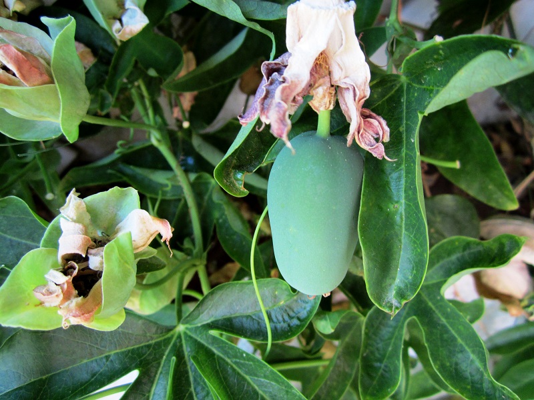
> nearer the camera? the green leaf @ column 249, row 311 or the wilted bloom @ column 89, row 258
The closer one is the wilted bloom.
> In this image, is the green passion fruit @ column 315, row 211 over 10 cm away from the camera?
yes
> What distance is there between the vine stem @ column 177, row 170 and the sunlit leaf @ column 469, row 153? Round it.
Roughly 14 cm in a straight line.
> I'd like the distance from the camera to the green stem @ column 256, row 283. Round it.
Roughly 28 cm.
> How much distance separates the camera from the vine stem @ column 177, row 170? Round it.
Close to 32 cm.
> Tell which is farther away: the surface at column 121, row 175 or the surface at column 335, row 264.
The farther one is the surface at column 121, row 175.
